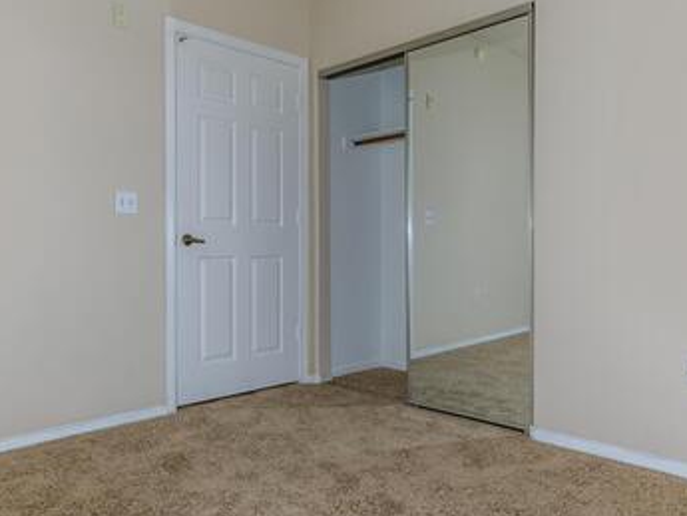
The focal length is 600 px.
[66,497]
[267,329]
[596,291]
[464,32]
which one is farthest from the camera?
[267,329]

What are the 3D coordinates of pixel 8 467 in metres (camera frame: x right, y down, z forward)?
(-1.38, 0.86, 2.51)

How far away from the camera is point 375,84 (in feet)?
14.3

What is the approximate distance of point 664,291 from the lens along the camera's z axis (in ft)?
8.01

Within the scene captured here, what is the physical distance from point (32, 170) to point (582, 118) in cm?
252

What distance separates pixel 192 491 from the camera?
7.39ft

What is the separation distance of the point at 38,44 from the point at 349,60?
1776mm

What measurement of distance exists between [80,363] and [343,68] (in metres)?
2.32

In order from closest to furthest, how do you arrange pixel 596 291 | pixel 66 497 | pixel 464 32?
pixel 66 497, pixel 596 291, pixel 464 32

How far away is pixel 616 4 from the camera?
255 centimetres

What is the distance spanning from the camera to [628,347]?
8.35 ft

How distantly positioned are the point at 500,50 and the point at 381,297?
2084 millimetres

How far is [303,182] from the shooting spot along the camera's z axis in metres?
4.00

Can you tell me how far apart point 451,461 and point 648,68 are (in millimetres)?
1811

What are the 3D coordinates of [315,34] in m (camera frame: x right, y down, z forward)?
(-0.19, -1.50, 4.02)

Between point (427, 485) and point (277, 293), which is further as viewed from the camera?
point (277, 293)

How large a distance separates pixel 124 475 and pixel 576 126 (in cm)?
242

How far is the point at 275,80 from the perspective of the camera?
385cm

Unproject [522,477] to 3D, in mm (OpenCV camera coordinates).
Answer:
(695, 849, 2360)

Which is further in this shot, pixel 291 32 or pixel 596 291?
pixel 291 32

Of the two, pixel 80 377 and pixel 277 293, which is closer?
pixel 80 377

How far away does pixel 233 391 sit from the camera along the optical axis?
3658mm

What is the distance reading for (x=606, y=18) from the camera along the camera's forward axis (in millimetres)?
2576
